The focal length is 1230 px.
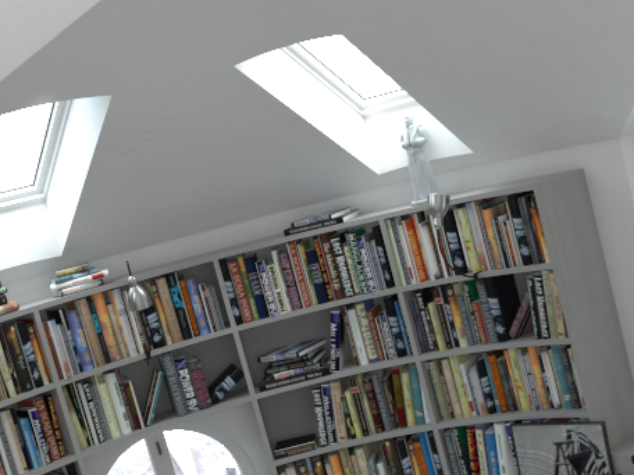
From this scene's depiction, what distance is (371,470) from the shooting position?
663 cm

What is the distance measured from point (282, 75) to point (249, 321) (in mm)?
1390

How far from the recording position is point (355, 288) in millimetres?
6546

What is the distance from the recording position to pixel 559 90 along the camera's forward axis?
17.6 ft

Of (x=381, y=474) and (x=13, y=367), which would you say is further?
(x=381, y=474)

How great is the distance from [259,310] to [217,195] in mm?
646

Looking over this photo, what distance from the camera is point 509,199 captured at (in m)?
5.97

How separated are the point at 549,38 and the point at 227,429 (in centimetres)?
314

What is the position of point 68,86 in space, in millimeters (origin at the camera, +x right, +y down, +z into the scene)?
(-1050, -644, 5465)

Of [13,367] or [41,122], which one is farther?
[41,122]

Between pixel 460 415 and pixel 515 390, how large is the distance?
0.36 m

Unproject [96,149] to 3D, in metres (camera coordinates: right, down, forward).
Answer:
(-1.02, -0.41, 5.93)

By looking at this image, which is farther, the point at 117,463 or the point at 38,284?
the point at 117,463

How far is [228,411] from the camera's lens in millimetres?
6955

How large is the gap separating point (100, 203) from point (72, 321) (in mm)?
613

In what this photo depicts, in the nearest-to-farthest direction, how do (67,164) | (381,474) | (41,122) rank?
(67,164), (381,474), (41,122)

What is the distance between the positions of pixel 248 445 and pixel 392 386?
90 cm

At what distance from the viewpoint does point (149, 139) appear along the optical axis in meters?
6.01

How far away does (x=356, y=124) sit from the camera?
649 centimetres

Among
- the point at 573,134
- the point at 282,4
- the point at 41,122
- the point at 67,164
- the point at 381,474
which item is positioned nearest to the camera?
the point at 282,4

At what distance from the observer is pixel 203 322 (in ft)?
21.6

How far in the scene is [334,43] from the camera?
20.1 metres

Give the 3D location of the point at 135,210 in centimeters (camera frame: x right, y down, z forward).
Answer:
(-92, -14, 650)
